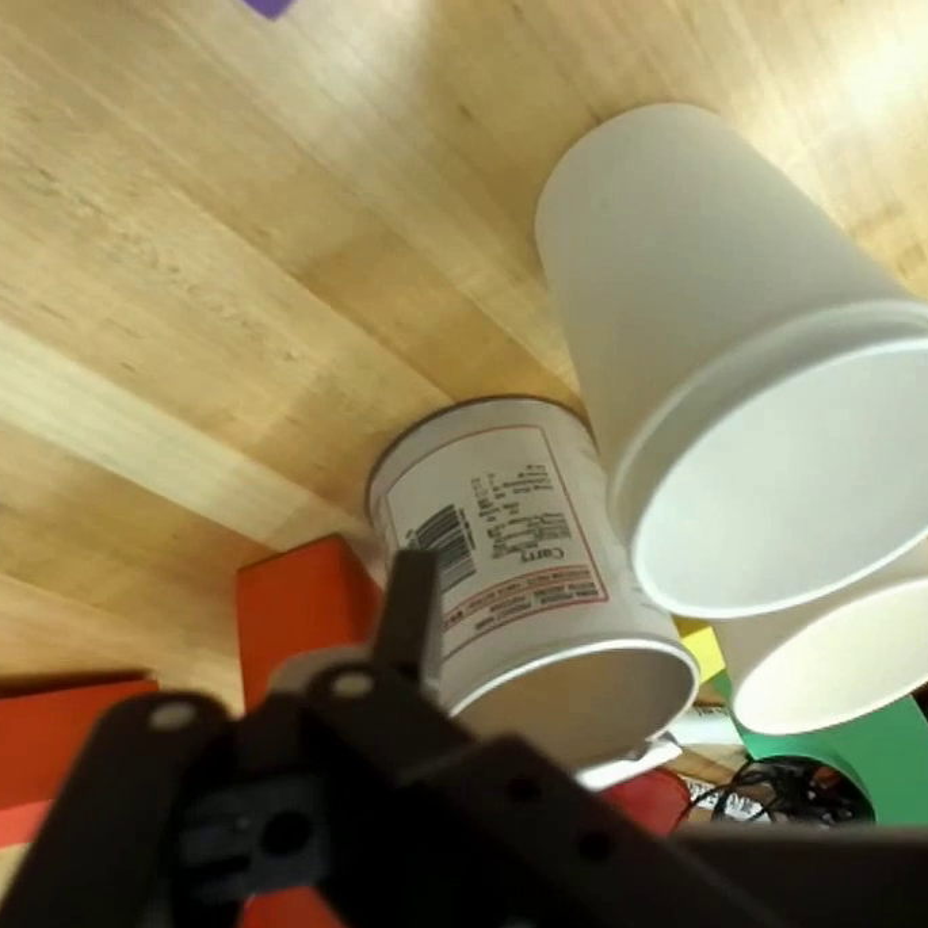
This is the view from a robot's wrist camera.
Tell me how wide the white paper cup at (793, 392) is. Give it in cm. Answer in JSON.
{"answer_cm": 6.2}

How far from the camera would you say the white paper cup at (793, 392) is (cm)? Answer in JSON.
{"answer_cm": 17.4}

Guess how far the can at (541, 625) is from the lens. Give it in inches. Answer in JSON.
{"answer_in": 9.5}

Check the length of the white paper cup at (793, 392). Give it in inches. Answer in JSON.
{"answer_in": 4.6}

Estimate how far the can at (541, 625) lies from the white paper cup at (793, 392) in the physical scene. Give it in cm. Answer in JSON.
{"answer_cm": 9.3}

